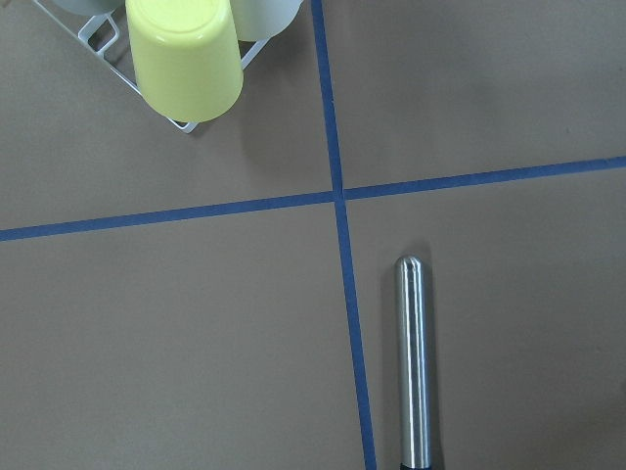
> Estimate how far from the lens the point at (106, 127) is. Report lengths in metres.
0.41m
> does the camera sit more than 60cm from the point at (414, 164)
no
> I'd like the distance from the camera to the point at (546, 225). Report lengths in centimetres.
40cm
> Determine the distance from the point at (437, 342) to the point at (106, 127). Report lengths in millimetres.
354mm
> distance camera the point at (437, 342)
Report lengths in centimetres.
40cm
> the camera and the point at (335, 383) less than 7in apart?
no
